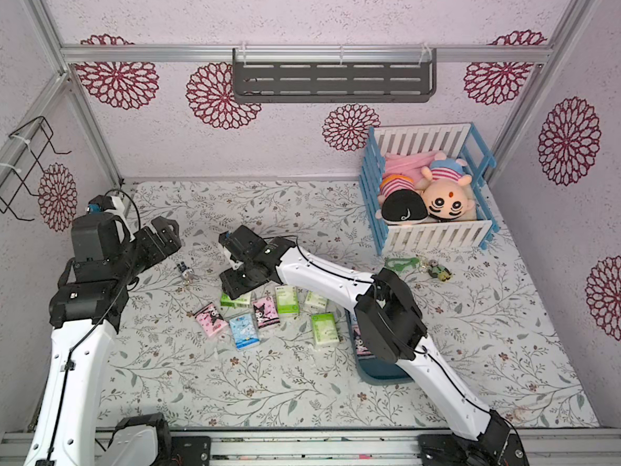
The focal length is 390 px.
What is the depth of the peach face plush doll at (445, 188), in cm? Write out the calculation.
Actual size ≈ 17.5 cm
Endpoints: (445, 156), (445, 221)
Size in the image = 221 − 156 = 65 px
Depth = focal length × actual size / size in the image = 390 × 17.5 / 65 = 105.0 cm
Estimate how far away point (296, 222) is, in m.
1.134
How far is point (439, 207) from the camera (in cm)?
101.8
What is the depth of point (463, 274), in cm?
102.0
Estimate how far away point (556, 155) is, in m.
0.980
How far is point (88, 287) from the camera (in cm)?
51.7
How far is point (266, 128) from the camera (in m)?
1.147
